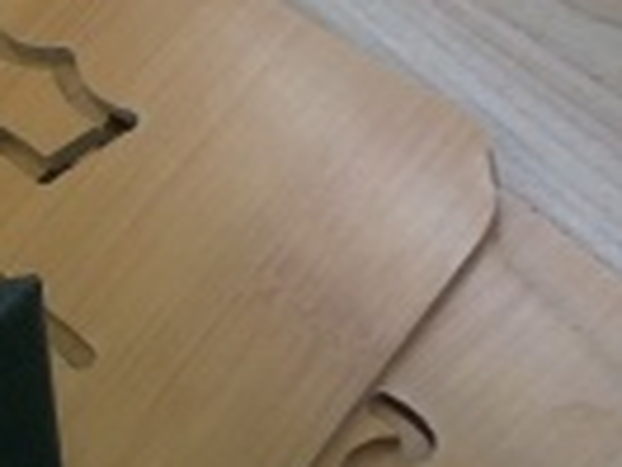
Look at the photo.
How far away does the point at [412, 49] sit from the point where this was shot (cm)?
Close to 14.8 centimetres.

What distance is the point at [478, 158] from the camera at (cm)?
The point at [478, 158] sits about 13.2 centimetres away.

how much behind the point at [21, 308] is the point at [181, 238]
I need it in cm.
5.1 centimetres behind.

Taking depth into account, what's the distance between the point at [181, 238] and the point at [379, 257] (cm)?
The distance is about 2.6 centimetres.

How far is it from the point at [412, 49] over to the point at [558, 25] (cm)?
2.1 centimetres

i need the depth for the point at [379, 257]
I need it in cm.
It's about 12.9 centimetres away.

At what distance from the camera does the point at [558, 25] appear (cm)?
It's roughly 14.5 centimetres from the lens.

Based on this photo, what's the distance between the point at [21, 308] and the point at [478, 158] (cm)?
6.8 centimetres or so.

